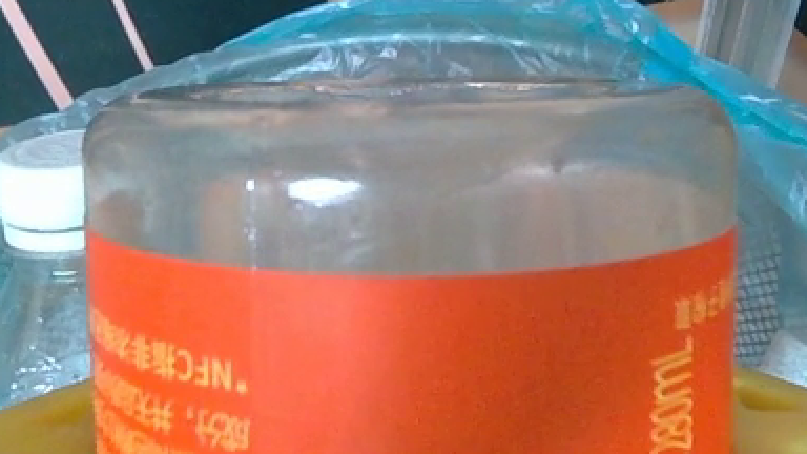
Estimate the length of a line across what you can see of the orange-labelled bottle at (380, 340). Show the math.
Real size ≈ 5.2 cm
Edges: (91, 340), (732, 340)
Apparent size = 732 - 91 = 641 px
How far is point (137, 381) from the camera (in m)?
0.06
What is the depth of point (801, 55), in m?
0.53
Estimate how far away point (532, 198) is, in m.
0.06
